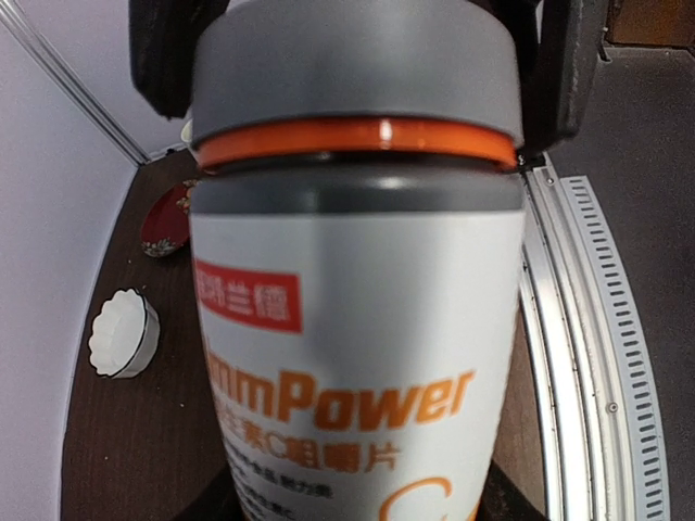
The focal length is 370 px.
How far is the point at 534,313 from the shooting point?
34.6 centimetres

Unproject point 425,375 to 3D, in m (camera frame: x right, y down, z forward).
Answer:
(0.007, 0.011, 0.038)

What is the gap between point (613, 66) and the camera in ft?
1.54

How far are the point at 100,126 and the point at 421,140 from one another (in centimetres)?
90.5

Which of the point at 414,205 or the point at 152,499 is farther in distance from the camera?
the point at 152,499

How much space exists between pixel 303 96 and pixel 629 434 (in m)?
0.39

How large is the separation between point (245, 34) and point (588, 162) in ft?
1.65

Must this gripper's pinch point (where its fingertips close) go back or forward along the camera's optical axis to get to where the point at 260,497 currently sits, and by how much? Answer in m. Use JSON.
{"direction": "back", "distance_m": 0.045}

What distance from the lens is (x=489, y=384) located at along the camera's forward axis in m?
0.04

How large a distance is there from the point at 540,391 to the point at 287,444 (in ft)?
1.11

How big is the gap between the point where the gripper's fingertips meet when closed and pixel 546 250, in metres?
0.36

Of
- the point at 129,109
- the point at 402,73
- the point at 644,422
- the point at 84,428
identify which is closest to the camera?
the point at 402,73

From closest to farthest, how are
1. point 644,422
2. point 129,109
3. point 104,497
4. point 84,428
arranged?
point 644,422 < point 104,497 < point 84,428 < point 129,109

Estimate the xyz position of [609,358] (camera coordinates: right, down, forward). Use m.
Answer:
(0.251, 0.086, 0.298)

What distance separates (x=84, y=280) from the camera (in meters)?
0.58

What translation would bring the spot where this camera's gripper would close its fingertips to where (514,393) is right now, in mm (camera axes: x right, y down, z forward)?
(150, 64, 224)

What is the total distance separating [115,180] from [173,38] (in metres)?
0.85

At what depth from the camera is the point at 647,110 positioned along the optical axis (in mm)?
411

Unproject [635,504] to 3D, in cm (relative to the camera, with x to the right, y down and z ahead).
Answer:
(26.0, 21.7, 22.5)

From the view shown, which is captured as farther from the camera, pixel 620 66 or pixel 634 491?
pixel 620 66

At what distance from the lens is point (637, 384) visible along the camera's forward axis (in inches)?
10.88

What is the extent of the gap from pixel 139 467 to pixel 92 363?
0.17 meters

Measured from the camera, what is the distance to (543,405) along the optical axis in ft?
0.99

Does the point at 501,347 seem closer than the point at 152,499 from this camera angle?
Yes

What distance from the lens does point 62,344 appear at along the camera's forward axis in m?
0.51

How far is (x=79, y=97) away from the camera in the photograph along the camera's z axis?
569 mm

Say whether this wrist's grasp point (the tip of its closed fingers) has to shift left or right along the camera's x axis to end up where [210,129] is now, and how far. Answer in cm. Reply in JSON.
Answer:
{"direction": "left", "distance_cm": 1.8}
